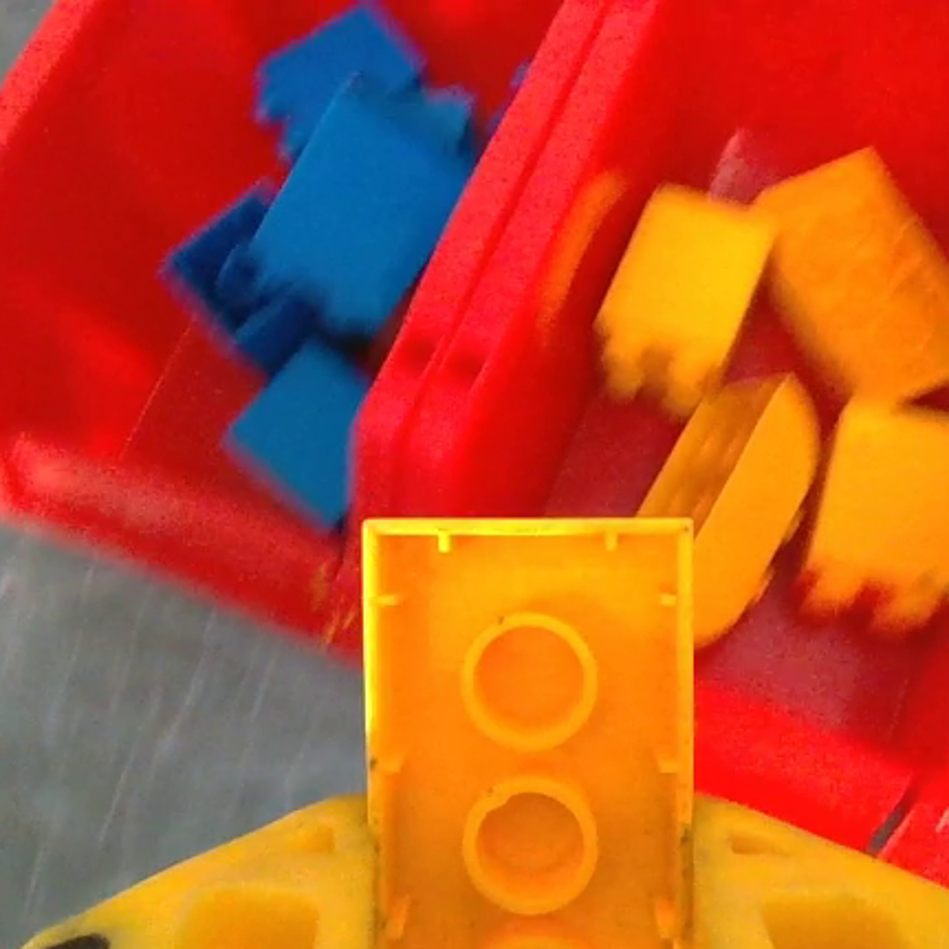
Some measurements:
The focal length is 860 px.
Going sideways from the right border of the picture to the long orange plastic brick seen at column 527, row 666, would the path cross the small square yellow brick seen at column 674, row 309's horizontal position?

Yes.

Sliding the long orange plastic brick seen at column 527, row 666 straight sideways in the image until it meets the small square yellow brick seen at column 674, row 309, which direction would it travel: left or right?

Right.

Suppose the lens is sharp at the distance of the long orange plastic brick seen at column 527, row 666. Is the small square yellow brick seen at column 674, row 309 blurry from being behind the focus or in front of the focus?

Behind the focus.

